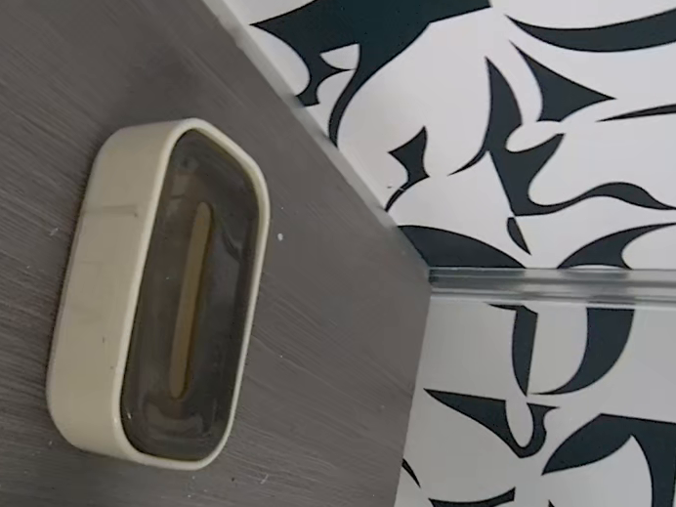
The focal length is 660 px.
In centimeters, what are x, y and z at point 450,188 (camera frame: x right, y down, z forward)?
(11.8, -6.6, 81.9)

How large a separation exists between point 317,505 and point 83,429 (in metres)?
0.389

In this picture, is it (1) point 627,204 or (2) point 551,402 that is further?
(2) point 551,402

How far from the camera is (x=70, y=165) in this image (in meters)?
0.393

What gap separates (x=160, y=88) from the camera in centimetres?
47.0

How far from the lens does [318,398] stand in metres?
0.685

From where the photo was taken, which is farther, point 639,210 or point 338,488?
point 639,210

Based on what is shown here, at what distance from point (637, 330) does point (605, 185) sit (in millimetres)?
254

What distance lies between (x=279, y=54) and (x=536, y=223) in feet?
1.310

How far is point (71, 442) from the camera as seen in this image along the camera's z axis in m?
0.361

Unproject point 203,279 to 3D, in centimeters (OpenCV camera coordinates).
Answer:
(-8.6, 1.6, 40.7)

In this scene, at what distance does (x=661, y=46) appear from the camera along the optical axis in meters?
0.582

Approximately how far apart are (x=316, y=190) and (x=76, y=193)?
0.324m

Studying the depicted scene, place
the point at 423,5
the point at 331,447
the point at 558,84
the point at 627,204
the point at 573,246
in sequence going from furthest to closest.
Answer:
the point at 573,246 > the point at 627,204 > the point at 331,447 > the point at 558,84 > the point at 423,5

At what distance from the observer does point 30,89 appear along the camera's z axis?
1.199ft

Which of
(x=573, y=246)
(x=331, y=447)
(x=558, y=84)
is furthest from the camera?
(x=573, y=246)

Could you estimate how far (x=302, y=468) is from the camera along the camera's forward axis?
2.140 feet

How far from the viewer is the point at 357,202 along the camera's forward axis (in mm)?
763

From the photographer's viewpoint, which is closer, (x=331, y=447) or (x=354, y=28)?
(x=354, y=28)

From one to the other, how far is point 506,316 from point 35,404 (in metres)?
0.770

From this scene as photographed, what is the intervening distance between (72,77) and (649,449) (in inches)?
31.02

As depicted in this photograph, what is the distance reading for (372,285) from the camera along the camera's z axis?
0.810 m

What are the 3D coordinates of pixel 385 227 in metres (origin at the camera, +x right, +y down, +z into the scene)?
(0.049, -0.027, 0.855)
